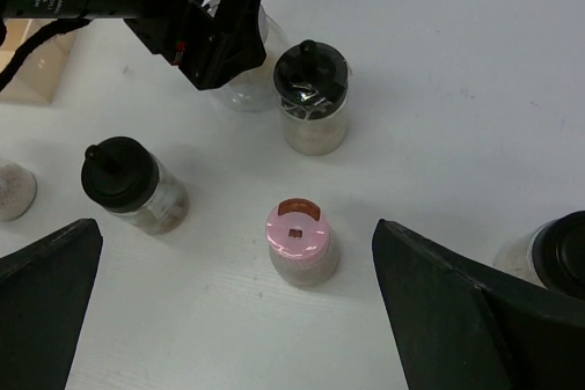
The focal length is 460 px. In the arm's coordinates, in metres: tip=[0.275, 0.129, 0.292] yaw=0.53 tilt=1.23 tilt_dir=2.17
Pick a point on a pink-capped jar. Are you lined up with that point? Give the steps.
Pink-capped jar: at (298, 238)
Spot straight below the gripper: (300, 301)
Gap right in the picture ≈ 0.008 m
Gap up in the picture ≈ 0.036 m
Picture right, in the arm's axes = (cos(yaw), sin(yaw)) = (cos(0.53), sin(0.53)) = (0.863, 0.506)
Picture up, in the arm's axes = (-sin(yaw), cos(yaw)) = (-0.506, 0.863)
Move = gap right · picture right + gap up · picture up = 0.008 · (0.863, 0.506) + 0.036 · (-0.506, 0.863) = (-0.011, 0.035) m
Target = tip + move = (0.275, 0.129) + (-0.011, 0.035) = (0.264, 0.164) m
Distance to move = √((-0.011)² + 0.035²) = 0.037 m
Lined up (within 0.02 m)? 0.037 ≥ 0.02, so no
